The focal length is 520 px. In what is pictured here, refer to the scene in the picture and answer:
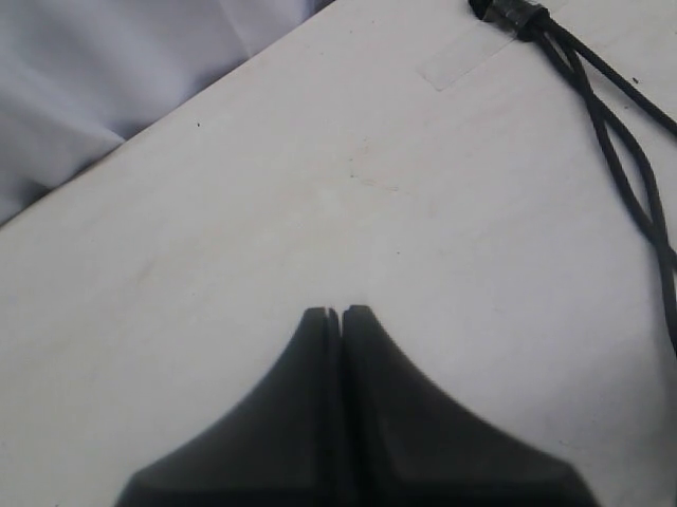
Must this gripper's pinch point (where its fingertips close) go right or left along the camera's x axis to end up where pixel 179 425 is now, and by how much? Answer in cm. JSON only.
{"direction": "left", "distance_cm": 10.7}

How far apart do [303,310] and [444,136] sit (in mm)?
160

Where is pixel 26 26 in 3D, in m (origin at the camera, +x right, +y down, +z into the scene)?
(-0.202, -0.133, 0.343)

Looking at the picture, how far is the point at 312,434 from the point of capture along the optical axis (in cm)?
6.6

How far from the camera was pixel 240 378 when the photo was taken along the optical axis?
35.3cm

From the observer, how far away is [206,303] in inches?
14.96

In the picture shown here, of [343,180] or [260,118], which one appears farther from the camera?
[260,118]

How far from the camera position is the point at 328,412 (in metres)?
0.075

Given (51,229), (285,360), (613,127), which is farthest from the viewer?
(51,229)

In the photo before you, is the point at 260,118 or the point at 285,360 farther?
the point at 260,118

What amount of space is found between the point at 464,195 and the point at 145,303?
9.73 inches

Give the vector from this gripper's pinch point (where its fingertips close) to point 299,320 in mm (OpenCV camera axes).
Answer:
(-27, 30, 236)

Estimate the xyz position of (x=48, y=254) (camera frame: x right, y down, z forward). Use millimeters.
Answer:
(-239, 20, 435)

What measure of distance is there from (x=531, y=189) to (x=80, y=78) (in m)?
0.334

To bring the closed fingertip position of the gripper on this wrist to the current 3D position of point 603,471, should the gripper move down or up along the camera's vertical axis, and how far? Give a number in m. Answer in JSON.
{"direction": "down", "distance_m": 0.097}

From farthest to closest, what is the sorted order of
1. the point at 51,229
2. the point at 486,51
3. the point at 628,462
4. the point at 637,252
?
the point at 51,229 → the point at 486,51 → the point at 637,252 → the point at 628,462

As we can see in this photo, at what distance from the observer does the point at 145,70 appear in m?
0.413

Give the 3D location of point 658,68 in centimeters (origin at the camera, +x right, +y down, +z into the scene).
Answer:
(21.6, -10.9, 35.3)

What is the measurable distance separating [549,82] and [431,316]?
0.612 ft

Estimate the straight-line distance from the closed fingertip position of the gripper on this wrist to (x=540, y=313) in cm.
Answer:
23.3

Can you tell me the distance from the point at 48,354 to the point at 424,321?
28.6 centimetres

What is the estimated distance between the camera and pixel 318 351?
9.3cm

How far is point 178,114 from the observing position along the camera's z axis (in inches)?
17.80

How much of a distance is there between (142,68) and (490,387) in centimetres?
34.3

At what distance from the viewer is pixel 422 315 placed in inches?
13.21

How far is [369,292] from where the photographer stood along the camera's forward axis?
351mm
